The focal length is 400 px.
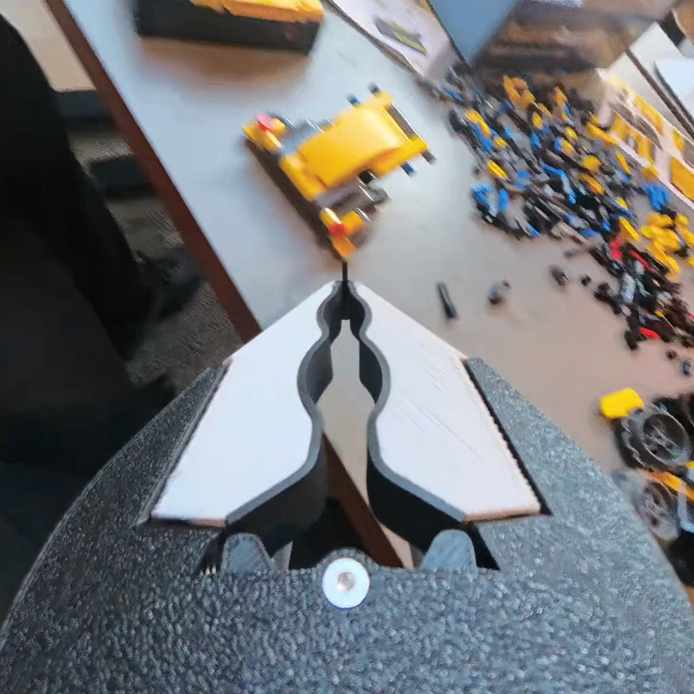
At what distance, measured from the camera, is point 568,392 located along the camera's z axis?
242mm

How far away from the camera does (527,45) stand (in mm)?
315

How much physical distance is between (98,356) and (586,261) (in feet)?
1.39

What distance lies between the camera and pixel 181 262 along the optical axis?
0.79 m

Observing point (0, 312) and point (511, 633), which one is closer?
point (511, 633)

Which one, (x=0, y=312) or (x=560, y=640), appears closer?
(x=560, y=640)

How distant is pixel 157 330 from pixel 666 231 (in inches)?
32.39

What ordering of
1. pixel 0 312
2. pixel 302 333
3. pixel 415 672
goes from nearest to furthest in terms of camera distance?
pixel 415 672
pixel 302 333
pixel 0 312

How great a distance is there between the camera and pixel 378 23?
28.6 cm

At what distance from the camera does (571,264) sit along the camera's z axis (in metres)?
0.29

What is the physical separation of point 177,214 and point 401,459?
18.2cm

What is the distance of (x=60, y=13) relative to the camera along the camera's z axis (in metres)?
0.20

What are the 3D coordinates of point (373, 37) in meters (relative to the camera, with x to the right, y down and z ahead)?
(0.019, -0.226, 0.280)

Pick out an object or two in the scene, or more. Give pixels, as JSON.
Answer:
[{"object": "thin black rod", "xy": [343, 274]}]

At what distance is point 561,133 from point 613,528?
1.204ft

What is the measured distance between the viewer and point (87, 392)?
352mm

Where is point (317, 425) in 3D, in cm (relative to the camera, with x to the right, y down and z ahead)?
(-0.6, 1.5, 8.1)

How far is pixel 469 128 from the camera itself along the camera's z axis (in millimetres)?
283
